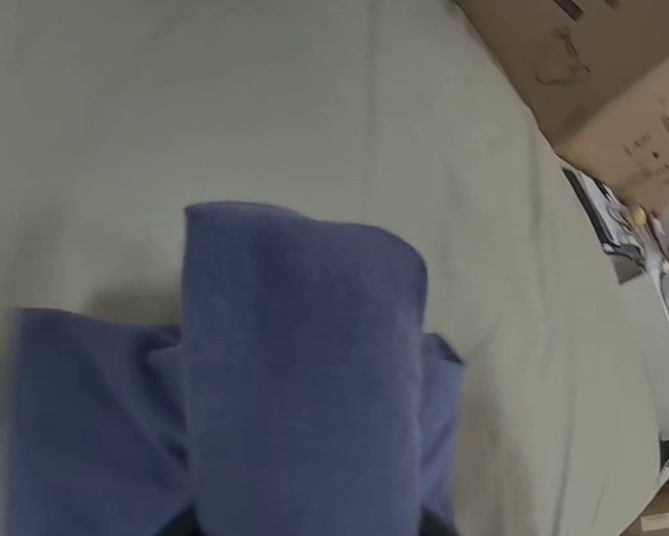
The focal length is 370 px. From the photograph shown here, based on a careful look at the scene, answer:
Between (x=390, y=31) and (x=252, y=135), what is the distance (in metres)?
0.36

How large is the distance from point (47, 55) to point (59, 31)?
0.04 meters

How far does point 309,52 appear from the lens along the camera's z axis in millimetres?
349

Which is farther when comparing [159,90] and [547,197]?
[547,197]

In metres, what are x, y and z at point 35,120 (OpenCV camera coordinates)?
(-0.207, -0.112, 0.190)

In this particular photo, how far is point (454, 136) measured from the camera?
1.297 ft

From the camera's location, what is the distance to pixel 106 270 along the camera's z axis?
17.4 centimetres

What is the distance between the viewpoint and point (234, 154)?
24.6 centimetres

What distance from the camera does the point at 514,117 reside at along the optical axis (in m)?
0.54

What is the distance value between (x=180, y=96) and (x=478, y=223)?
28.6cm

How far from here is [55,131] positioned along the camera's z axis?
19.3 centimetres

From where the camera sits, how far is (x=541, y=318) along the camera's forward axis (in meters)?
0.33

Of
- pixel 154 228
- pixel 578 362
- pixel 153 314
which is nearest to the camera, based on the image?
pixel 153 314

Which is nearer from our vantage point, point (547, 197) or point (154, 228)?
point (154, 228)

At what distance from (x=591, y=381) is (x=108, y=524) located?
45.4 cm

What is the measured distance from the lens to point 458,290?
287mm

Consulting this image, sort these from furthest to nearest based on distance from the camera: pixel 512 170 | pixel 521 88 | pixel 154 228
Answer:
pixel 521 88 → pixel 512 170 → pixel 154 228

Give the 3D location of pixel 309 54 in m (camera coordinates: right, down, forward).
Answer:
(-0.023, -0.225, 0.347)

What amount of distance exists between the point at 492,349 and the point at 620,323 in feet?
1.11

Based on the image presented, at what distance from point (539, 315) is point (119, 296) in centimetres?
35.7

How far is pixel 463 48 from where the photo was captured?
23.59 inches

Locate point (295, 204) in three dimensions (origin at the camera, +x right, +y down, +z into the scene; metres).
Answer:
(-0.026, -0.044, 0.249)

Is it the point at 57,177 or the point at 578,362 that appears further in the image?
the point at 578,362
